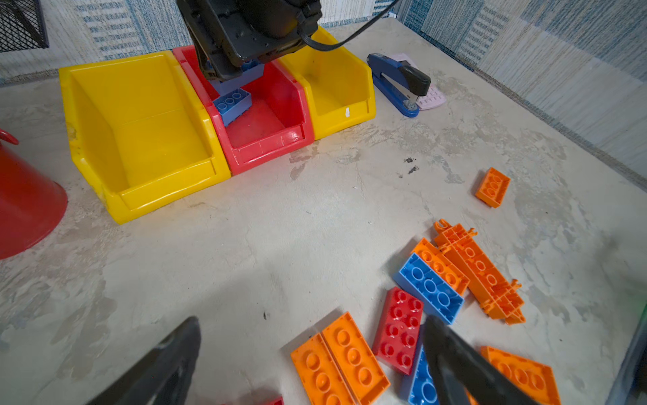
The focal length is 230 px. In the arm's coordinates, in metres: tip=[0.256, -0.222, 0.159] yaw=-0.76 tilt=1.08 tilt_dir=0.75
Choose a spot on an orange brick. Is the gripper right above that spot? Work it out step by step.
Orange brick: pixel (367, 381)
Going straight down, the gripper lands at: (291, 348)
Error right in the image: about 0.068 m
Error up in the image: about -0.024 m
Image right, in the arm's axes = (cos(yaw), sin(yaw)) = (cos(-0.76), sin(-0.76)) = (0.725, -0.689)
Image up, in the arm's axes = (-sin(yaw), cos(yaw)) = (0.689, 0.725)
Move = error right * image right + error up * image up = 0.068 * (0.725, -0.689) + (-0.024) * (0.689, 0.725) = (0.033, -0.064) m
Target = tip + move = (0.256, -0.222) + (0.033, -0.064) = (0.289, -0.286) m
Distance to move = sqrt(0.033^2 + (-0.064)^2) = 0.072 m
Lined up (within 0.02 m)? 0.072 >= 0.02, so no
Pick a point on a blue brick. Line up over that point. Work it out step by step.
Blue brick: pixel (416, 279)
Going straight down, the gripper lands at: (291, 348)
Error right in the image: about 0.131 m
Error up in the image: about 0.057 m
Image right, in the arm's axes = (cos(yaw), sin(yaw)) = (cos(-0.76), sin(-0.76)) = (0.725, -0.689)
Image up, in the arm's axes = (-sin(yaw), cos(yaw)) = (0.689, 0.725)
Move = error right * image right + error up * image up = 0.131 * (0.725, -0.689) + 0.057 * (0.689, 0.725) = (0.134, -0.049) m
Target = tip + move = (0.256, -0.222) + (0.134, -0.049) = (0.390, -0.271) m
Distance to move = sqrt(0.134^2 + (-0.049)^2) = 0.143 m
Already lined up (within 0.02 m)? 0.143 >= 0.02, so no
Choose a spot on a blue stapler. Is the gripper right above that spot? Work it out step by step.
Blue stapler: pixel (396, 76)
Going straight down, the gripper lands at: (291, 348)
Error right in the image: about 0.178 m
Error up in the image: about 0.392 m
Image right, in the arm's axes = (cos(yaw), sin(yaw)) = (cos(-0.76), sin(-0.76)) = (0.725, -0.689)
Image up, in the arm's axes = (-sin(yaw), cos(yaw)) = (0.689, 0.725)
Move = error right * image right + error up * image up = 0.178 * (0.725, -0.689) + 0.392 * (0.689, 0.725) = (0.399, 0.162) m
Target = tip + move = (0.256, -0.222) + (0.399, 0.162) = (0.655, -0.060) m
Distance to move = sqrt(0.399^2 + 0.162^2) = 0.431 m
Lined up (within 0.02 m)? 0.431 >= 0.02, so no
